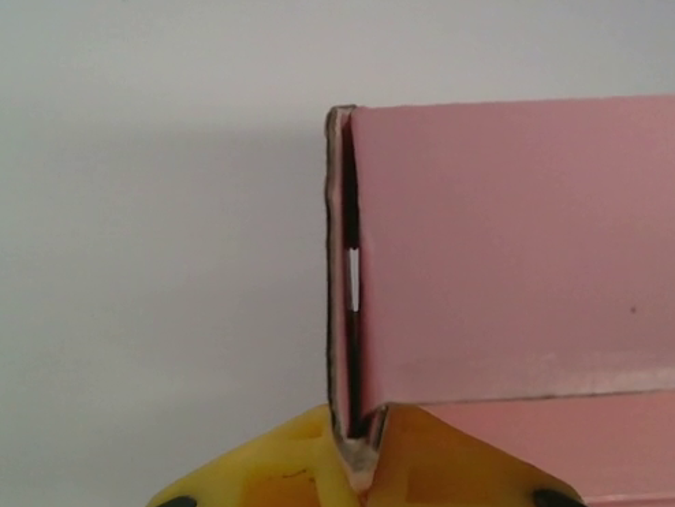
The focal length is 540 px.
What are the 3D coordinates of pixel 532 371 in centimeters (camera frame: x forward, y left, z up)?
(6.4, -2.3, -1.4)

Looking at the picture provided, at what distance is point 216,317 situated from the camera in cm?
25.7

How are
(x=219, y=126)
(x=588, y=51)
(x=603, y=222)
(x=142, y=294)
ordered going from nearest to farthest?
(x=603, y=222), (x=142, y=294), (x=219, y=126), (x=588, y=51)

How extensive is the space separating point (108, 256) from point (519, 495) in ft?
0.797

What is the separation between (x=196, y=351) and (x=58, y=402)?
0.059m

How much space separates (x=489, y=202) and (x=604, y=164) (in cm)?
2.0

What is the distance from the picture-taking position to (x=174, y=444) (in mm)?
224

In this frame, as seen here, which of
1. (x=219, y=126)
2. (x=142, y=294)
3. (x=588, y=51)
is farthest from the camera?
(x=588, y=51)

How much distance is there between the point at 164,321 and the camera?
25.2 cm

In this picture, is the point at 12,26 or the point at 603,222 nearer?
the point at 603,222

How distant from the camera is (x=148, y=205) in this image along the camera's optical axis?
0.283 meters

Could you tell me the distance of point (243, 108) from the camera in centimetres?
33.4

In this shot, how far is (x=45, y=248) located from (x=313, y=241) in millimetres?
132

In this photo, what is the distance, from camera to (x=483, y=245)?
0.242 feet

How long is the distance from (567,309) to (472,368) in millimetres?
15

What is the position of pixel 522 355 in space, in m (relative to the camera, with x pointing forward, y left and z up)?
(0.065, -0.022, -0.012)

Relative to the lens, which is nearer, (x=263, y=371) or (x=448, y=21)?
(x=263, y=371)

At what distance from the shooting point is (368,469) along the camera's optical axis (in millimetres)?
69

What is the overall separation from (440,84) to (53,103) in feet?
0.827

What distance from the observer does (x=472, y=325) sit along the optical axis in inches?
2.65

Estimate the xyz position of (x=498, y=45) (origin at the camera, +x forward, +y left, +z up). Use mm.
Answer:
(419, -128, 166)

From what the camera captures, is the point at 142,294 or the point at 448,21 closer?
the point at 142,294

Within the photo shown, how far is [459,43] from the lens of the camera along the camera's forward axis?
412mm
